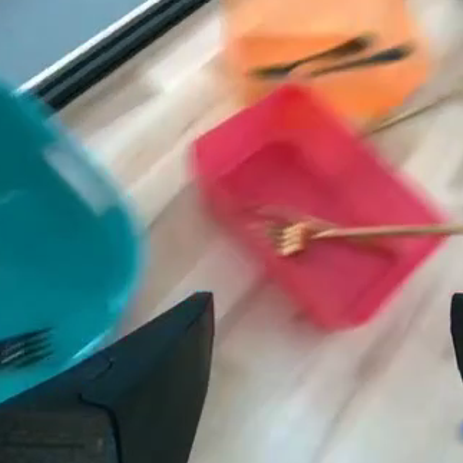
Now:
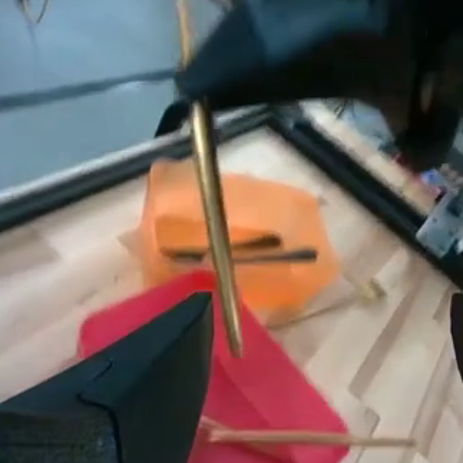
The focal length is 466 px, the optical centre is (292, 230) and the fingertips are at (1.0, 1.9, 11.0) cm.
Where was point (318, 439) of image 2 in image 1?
[418, 232]
